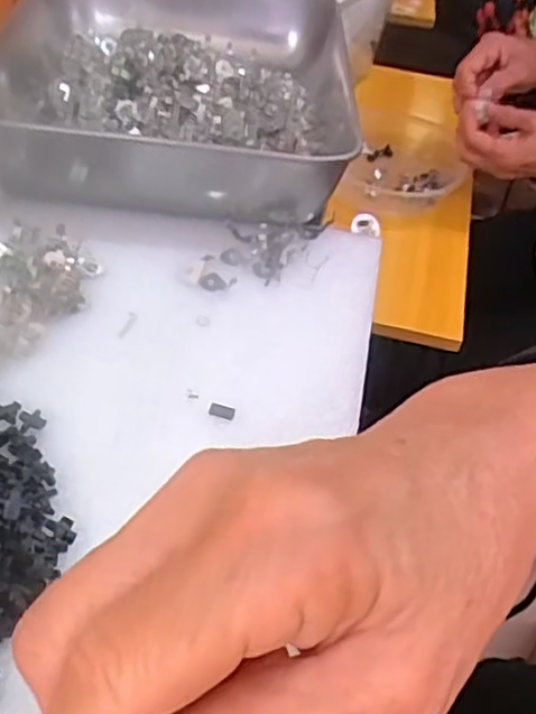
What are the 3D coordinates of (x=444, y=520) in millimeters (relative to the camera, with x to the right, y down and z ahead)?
(36, 34, 148)

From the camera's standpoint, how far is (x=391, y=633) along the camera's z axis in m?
0.134

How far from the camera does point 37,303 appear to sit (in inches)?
12.51

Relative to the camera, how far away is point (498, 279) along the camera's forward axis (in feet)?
3.664

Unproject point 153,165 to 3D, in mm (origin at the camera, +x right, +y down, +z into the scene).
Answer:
(-55, -89, 356)

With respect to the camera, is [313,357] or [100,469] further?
[313,357]

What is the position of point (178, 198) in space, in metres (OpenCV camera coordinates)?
(-0.045, -0.078, 0.375)

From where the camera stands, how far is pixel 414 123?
3.294 feet

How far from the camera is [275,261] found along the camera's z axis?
1.189 feet

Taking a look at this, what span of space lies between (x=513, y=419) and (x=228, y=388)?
0.144 meters

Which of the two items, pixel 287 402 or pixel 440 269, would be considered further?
pixel 440 269

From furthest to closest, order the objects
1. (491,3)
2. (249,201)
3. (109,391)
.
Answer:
(491,3)
(249,201)
(109,391)

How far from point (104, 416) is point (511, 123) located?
729 millimetres

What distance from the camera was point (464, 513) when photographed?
0.153 metres

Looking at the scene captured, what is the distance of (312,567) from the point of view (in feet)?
0.404

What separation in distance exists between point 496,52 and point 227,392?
742 mm

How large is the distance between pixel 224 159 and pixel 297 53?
0.219 meters

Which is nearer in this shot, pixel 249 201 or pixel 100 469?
pixel 100 469

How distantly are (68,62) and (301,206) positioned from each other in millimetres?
225

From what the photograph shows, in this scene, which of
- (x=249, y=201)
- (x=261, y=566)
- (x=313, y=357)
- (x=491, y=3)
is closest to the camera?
(x=261, y=566)

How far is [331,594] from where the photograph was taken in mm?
125

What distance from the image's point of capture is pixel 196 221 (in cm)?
38.3

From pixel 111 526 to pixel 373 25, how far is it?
1017 mm
